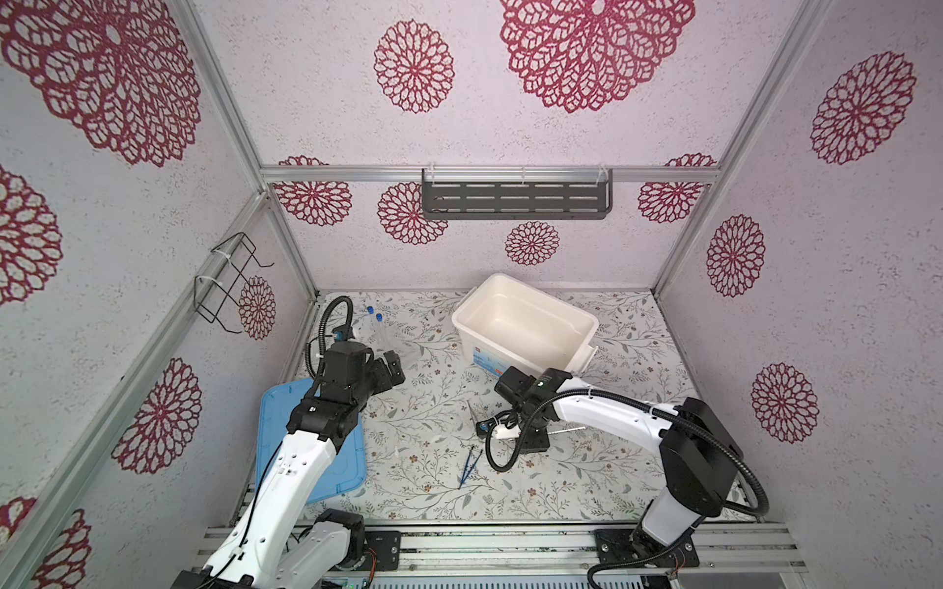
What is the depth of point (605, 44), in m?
0.755
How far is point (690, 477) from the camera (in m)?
0.452
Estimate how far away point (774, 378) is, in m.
0.818
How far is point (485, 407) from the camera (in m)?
0.968
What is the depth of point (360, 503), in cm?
82.1
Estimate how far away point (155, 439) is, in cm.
65.8
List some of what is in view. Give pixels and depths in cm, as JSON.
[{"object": "blue tweezers", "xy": [466, 472], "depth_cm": 85.8}]
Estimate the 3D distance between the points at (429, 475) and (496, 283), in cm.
53.7
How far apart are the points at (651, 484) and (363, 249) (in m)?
1.017
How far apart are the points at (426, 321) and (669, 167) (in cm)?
79.7
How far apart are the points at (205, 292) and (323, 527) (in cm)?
51.1
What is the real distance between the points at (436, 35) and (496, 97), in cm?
17.0
